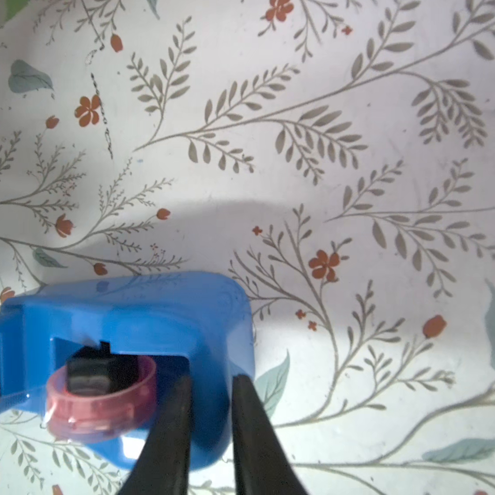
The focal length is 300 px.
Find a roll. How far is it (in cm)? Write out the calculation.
Position in the image: (104, 405)
Endpoints: (46, 408), (155, 394)
Size in pixels = √((155 - 46)² + (408 - 394)²) = 110 px
True size ≈ 3.6 cm
Distance from the camera = focal length · true size / size in pixels = 300 · 3.6 / 110 = 9.8 cm
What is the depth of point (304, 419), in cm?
13.2
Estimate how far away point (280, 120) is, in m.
0.138
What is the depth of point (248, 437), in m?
0.068
